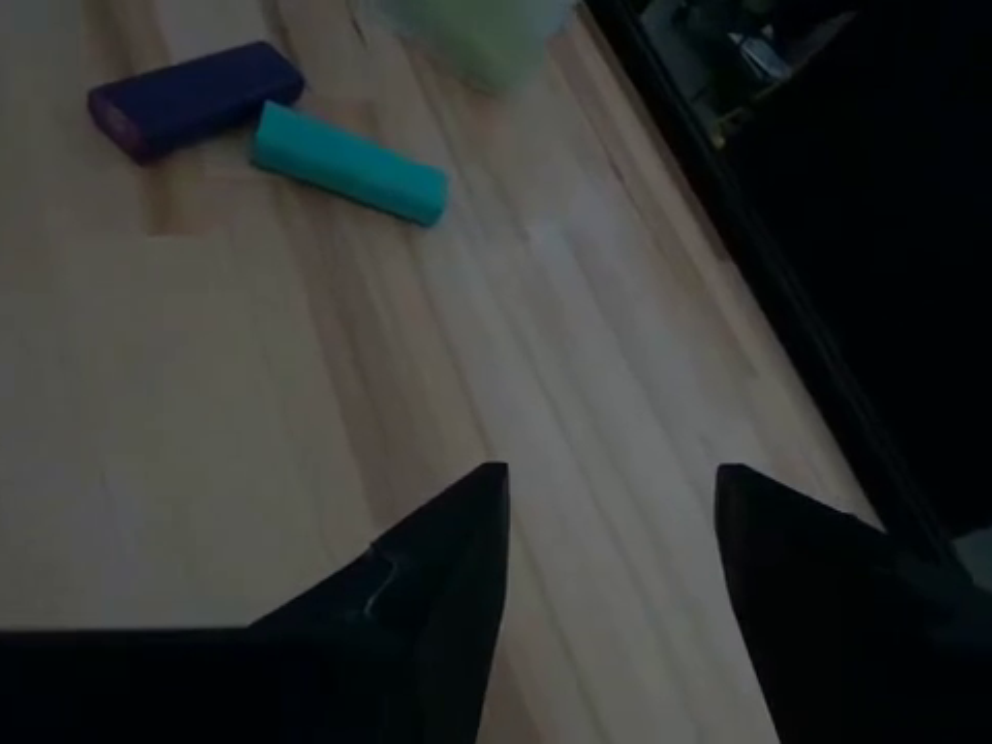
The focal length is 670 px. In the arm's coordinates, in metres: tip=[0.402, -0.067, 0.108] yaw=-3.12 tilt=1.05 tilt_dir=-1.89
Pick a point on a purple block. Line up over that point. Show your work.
Purple block: pixel (168, 106)
Where the gripper would land: (379, 640)
Offset right in the picture: about -0.106 m
Offset up in the picture: about 0.159 m
Picture right, in the arm's axes = (cos(yaw), sin(yaw)) = (cos(-3.12), sin(-3.12)) = (-1.000, -0.022)
Picture up, in the arm's axes = (-sin(yaw), cos(yaw)) = (0.022, -1.000)
Move = offset right * picture right + offset up * picture up = -0.106 * (-1.000, -0.022) + 0.159 * (0.022, -1.000) = (0.109, -0.157) m
Target = tip + move = (0.402, -0.067) + (0.109, -0.157) = (0.511, -0.224) m
Distance to move = sqrt(0.109^2 + (-0.157)^2) = 0.191 m
Lined up before moving (within 0.02 m)? 0.191 >= 0.02, so no
